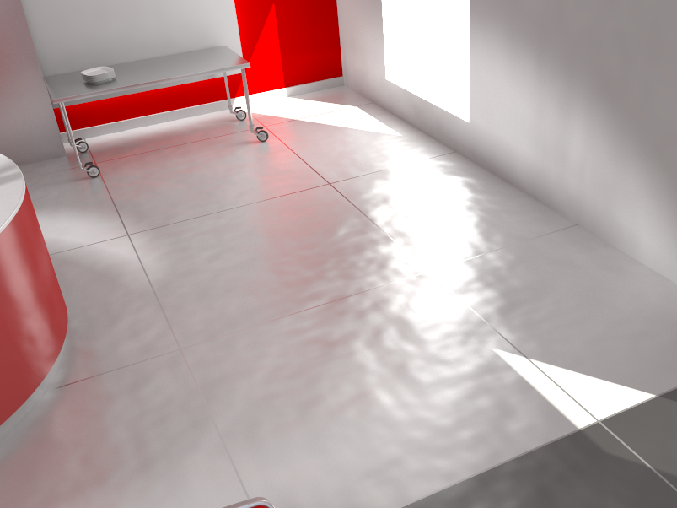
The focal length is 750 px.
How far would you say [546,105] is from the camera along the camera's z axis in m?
4.75

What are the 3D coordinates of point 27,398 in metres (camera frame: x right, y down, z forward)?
(-1.46, 0.68, 3.56)

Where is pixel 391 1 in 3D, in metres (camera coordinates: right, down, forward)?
(0.46, -2.19, 6.54)

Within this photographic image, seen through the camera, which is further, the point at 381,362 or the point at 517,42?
the point at 517,42

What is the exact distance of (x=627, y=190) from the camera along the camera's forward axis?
4.26 m

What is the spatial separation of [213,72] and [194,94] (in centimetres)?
116

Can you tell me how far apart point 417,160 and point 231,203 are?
1509mm

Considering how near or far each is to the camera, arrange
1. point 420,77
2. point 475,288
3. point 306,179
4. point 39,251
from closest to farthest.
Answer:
point 39,251 → point 475,288 → point 306,179 → point 420,77

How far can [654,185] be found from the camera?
4.05 metres

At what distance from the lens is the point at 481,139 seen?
559 cm

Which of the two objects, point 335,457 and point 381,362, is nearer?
point 335,457

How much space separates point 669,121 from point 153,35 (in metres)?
4.44

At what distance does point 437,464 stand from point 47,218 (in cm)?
367

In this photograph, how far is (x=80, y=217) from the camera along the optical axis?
550cm

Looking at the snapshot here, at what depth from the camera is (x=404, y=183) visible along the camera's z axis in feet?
18.2

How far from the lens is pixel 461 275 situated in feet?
14.3

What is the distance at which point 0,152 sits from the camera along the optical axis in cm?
639

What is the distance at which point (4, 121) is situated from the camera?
6306 millimetres

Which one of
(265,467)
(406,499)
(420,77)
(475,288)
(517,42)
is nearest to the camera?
(406,499)

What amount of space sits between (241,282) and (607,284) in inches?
83.6

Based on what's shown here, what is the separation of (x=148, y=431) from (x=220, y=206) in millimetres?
2343

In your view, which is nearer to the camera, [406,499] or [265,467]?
[406,499]

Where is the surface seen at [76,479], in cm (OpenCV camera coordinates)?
(-111, 96, 320)
